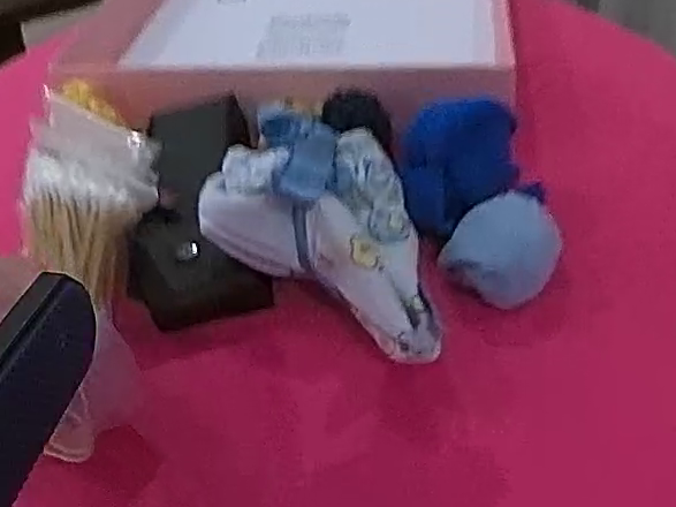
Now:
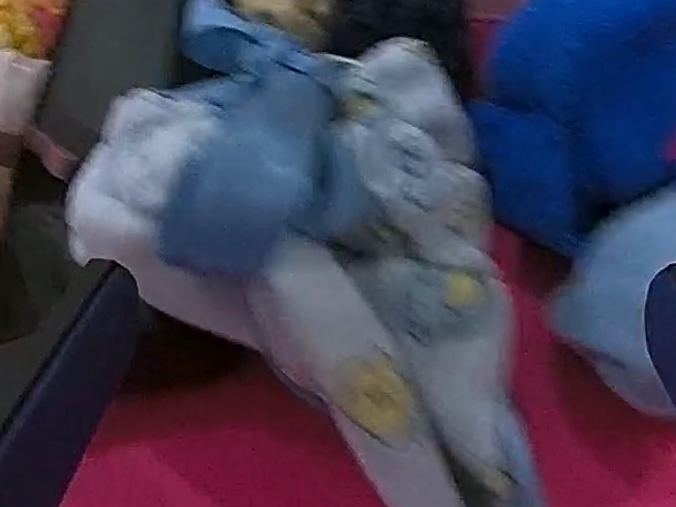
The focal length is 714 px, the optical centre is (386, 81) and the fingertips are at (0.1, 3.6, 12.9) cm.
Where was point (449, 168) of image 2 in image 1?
[387, 175]
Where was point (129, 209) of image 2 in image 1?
[242, 192]
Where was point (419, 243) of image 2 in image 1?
[376, 203]
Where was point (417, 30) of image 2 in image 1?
[366, 126]
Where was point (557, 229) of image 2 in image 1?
[439, 220]
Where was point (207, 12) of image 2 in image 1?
[265, 111]
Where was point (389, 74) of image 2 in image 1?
[356, 141]
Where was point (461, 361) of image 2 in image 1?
[398, 252]
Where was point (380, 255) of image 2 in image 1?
[359, 208]
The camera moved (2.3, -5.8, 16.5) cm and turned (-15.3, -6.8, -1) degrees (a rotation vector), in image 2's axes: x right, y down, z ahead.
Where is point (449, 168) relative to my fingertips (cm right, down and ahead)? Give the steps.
Match in image 1: (387, 175)
Lens distortion: small
With the camera's turn undone = (387, 175) rotated by (15.3, 6.8, 1) degrees = (473, -16)
Parallax in y = -16 - 168 = -184 px
Pixels from centre = -16 - 81 = -97 px
Depth = (focal length × move down - pixels from centre × move ahead) / parallax = (714 × (-5.8) - (-97) × 16.5) / (-184) = (-4141.2 - (-1600.5)) / (-184) = -2540.7 / (-184) = 13.8 cm
Right of the camera = (x - centre x) × depth / focal length = (449 - 386) × 13.8 / 714 = 1.2 cm
Down from the camera = (y - centre y) × depth / focal length = (168 - 81) × 13.8 / 714 = 1.7 cm
From the fingertips = (right, down, depth) - fingertips = (1.2, 1.7, 13.8) - (0.1, 3.6, 12.9) = (1.1, -1.9, 0.9) cm
Would closing now pinch that exact spot? maybe
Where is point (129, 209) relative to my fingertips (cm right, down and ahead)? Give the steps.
Match in image 1: (242, 192)
Lens distortion: large, but it has little effect on this depth
With the camera's turn undone = (242, 192) rotated by (15.3, 6.8, 1) degrees = (329, -2)
Parallax in y = -2 - 209 = -211 px
Pixels from centre = -2 - 81 = -83 px
Depth = (focal length × move down - pixels from centre × move ahead) / parallax = (714 × (-5.8) - (-83) × 16.5) / (-211) = (-4141.2 - (-1369.5)) / (-211) = -2771.7 / (-211) = 13.1 cm
Right of the camera ≈ -5.0 cm
Down from the camera ≈ 2.5 cm
From the fingertips = (right, down, depth) - fingertips = (-5.0, 2.5, 13.1) - (0.1, 3.6, 12.9) = (-5.1, -1.1, 0.2) cm
Would closing now pinch that exact spot? no
